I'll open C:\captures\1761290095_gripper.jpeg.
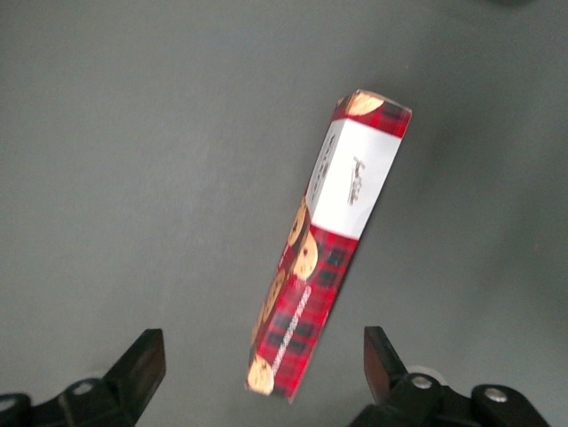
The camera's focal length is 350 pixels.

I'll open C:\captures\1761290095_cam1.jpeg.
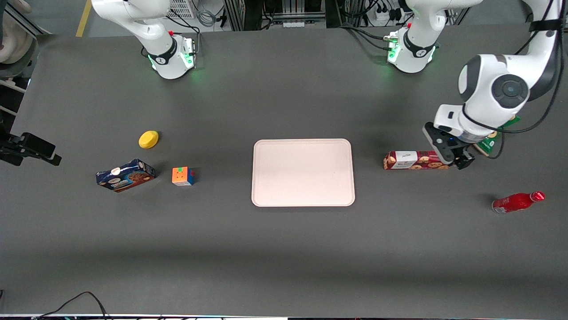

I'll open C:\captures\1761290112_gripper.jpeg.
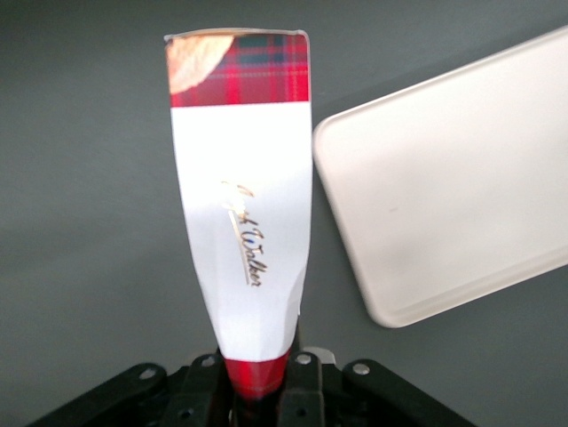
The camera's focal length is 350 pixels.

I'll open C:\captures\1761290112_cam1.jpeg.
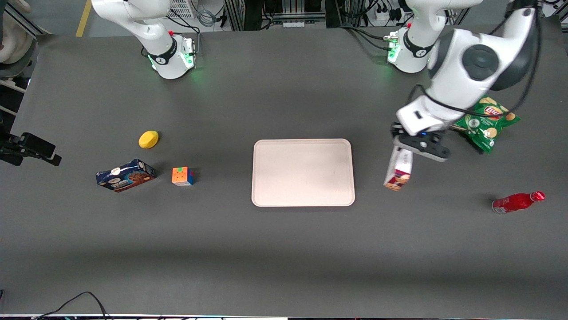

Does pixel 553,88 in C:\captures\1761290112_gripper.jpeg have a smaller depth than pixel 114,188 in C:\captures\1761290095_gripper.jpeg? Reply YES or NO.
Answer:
NO
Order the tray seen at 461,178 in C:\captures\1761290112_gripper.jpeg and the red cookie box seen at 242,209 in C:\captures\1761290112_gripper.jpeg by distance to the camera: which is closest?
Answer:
the red cookie box
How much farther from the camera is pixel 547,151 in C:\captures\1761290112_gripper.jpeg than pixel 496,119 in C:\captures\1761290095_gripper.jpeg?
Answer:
8.7 cm
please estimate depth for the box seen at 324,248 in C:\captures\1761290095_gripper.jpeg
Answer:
approximately 23.3 cm
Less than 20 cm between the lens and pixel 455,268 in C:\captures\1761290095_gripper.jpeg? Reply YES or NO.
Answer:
NO
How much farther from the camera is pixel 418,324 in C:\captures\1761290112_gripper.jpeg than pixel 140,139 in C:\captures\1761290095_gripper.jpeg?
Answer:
9.2 cm
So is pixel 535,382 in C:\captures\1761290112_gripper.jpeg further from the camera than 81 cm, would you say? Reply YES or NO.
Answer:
NO
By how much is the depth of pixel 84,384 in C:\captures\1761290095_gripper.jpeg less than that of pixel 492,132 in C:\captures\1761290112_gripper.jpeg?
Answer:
28.1 cm
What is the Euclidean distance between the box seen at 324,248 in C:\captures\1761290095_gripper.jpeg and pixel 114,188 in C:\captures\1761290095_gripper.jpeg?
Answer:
approximately 21.5 cm
